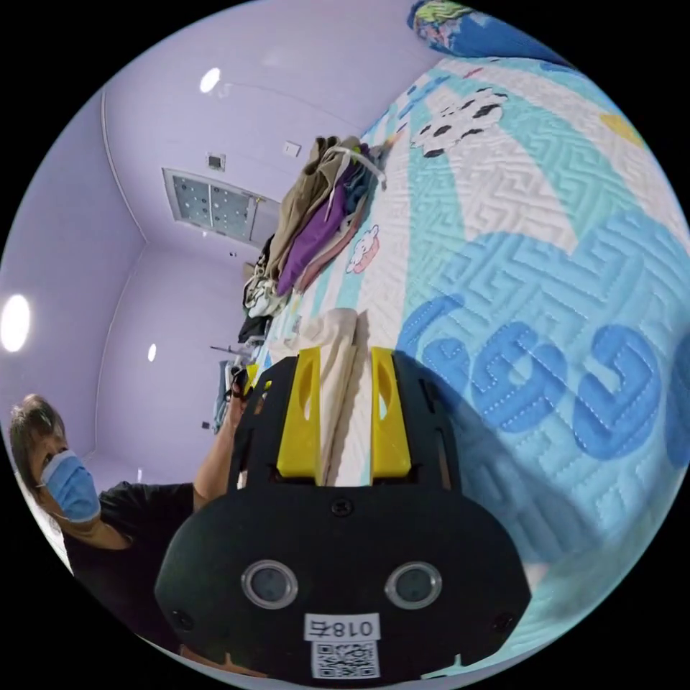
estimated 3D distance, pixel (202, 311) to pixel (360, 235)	3.12 metres
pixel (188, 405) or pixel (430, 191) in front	pixel (430, 191)
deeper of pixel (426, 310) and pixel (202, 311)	pixel (202, 311)
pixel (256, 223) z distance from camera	1.49 metres
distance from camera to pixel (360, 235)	0.29 metres
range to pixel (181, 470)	2.12 metres
